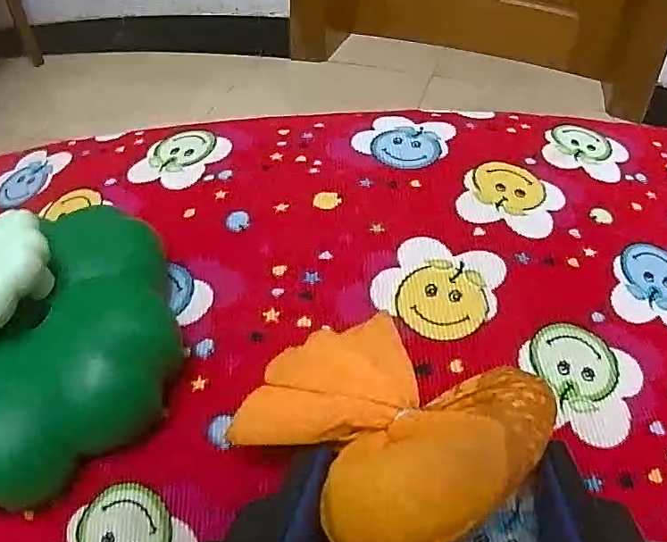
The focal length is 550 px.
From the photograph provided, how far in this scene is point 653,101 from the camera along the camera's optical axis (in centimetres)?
121.5

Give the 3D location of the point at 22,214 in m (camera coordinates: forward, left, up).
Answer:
(0.134, 0.087, 0.017)

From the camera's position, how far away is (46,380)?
0.119m

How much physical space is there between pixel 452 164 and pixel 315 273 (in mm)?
70

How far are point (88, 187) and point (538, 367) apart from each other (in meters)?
0.175

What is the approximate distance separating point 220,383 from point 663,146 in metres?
0.207

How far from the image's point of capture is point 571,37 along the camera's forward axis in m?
1.357

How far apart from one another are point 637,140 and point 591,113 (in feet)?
4.139

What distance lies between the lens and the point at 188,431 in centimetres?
13.1

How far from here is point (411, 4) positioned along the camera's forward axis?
146.8 centimetres

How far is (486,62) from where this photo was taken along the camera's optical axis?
1.461 m

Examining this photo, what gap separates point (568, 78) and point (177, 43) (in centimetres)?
117.4

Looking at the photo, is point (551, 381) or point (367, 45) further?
point (367, 45)

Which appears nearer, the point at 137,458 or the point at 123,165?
the point at 137,458

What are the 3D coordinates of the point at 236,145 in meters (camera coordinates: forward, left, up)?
(0.210, 0.039, 0.049)

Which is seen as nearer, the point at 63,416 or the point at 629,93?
the point at 63,416

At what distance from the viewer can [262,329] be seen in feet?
0.494

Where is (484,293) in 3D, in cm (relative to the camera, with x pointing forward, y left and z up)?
(15.4, -4.3, -0.6)

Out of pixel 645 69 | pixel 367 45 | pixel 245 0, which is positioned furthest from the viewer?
pixel 367 45

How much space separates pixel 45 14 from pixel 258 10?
2.739 feet

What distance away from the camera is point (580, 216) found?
17.7 cm

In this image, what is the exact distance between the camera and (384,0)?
148.6 centimetres

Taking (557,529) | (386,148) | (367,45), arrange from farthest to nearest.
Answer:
(367,45)
(386,148)
(557,529)
